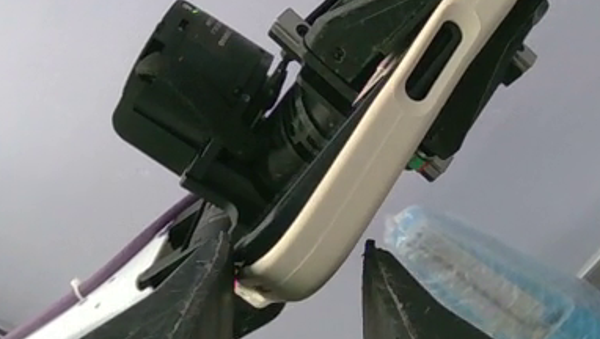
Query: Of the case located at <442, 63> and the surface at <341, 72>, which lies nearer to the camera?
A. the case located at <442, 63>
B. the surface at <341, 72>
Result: A
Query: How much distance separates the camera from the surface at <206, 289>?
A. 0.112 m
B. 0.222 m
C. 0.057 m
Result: A
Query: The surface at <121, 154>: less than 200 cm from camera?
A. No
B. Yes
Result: B
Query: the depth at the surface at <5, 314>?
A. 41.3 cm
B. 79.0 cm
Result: B
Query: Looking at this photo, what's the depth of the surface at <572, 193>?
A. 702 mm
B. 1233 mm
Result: A
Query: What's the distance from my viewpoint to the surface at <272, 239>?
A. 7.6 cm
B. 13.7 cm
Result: B
